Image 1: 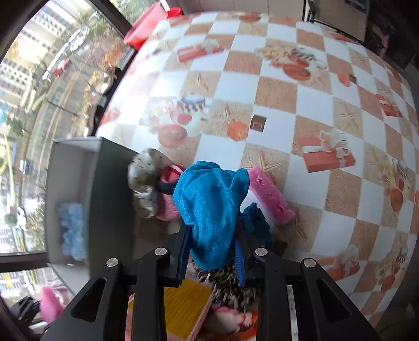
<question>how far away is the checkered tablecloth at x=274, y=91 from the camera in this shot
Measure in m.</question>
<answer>0.212</answer>
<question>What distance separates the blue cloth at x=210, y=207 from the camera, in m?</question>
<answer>0.089</answer>
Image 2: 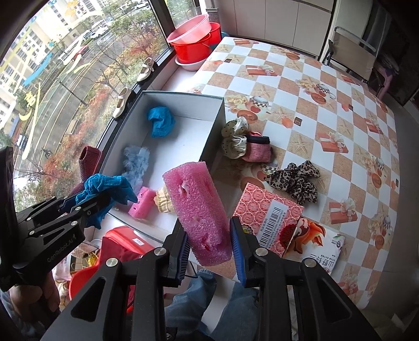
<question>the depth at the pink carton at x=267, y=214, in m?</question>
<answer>0.172</answer>
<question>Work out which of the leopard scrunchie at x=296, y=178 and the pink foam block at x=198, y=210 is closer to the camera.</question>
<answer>pink foam block</answer>
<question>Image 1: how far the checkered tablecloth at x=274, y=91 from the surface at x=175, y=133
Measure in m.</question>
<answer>0.170</answer>
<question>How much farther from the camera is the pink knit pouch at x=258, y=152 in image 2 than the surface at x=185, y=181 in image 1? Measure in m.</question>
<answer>0.209</answer>
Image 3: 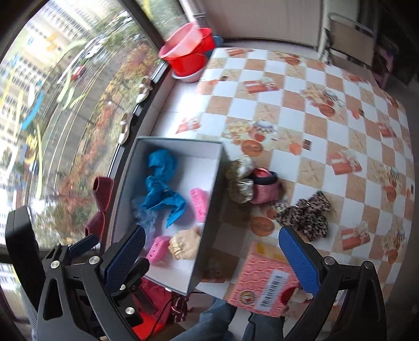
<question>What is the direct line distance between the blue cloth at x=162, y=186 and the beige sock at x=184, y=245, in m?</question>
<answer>0.136</answer>
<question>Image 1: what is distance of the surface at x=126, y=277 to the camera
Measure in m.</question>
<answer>0.058</answer>
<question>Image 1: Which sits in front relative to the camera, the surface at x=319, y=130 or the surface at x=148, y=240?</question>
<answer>surface at x=319, y=130</answer>
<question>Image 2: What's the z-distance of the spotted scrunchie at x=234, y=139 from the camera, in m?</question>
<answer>0.310</answer>
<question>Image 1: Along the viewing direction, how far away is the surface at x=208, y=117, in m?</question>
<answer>0.232</answer>
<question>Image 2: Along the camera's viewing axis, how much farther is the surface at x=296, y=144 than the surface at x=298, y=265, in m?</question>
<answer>0.270</answer>
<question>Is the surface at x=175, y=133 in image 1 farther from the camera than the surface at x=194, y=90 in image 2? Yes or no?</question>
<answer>no</answer>
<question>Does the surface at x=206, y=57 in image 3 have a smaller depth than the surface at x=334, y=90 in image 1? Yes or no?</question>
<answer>no</answer>
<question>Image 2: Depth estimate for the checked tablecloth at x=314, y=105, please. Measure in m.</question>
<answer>0.353</answer>
